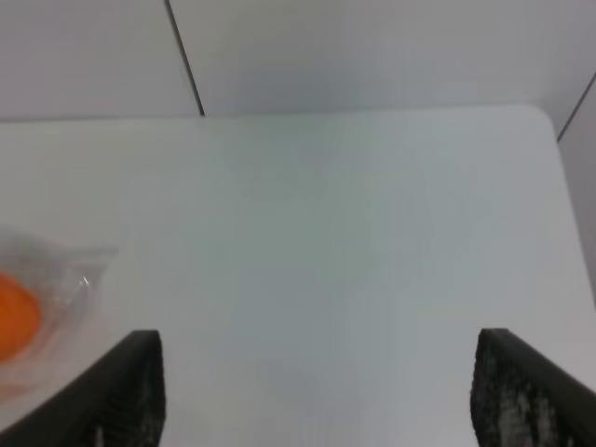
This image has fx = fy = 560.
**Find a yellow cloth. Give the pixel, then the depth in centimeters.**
I can't tell, because I don't see any yellow cloth.

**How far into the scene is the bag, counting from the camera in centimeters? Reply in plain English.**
50.4 centimetres or so.

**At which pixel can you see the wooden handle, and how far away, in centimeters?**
I don't see a wooden handle.

